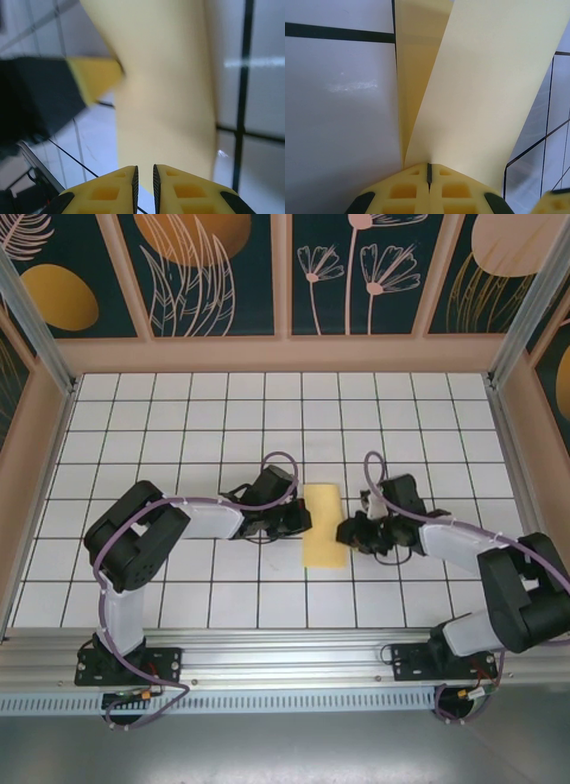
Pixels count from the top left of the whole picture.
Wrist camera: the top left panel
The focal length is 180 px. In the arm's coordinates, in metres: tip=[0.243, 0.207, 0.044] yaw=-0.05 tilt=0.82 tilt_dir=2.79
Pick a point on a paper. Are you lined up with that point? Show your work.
Paper: at (164, 102)
Where the gripper would land if it went straight down: (183, 151)
Gap right in the picture ≈ -0.016 m
Gap up in the picture ≈ 0.030 m
Picture right, in the arm's axes = (cos(yaw), sin(yaw)) = (cos(-0.05), sin(-0.05)) = (0.999, -0.050)
Picture up, in the arm's axes = (-sin(yaw), cos(yaw)) = (0.050, 0.999)
Move = gap right × picture right + gap up × picture up = -0.016 × (0.999, -0.050) + 0.030 × (0.050, 0.999) = (-0.014, 0.031) m
Target = tip + move = (0.243, 0.207) + (-0.014, 0.031) = (0.229, 0.238) m
Distance to move = √((-0.014)² + 0.031²) = 0.034 m
Lined up (within 0.02 m)? 0.034 ≥ 0.02, so no
